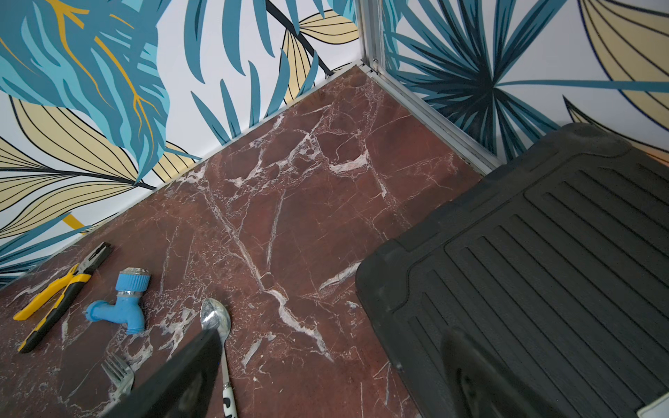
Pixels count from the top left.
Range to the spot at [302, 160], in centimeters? 39.8
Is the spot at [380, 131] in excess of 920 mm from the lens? No
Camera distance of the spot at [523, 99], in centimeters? 28.0
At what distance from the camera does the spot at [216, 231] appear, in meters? 0.379
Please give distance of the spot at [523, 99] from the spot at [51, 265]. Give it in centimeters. 80.9
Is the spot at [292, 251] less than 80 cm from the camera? Yes
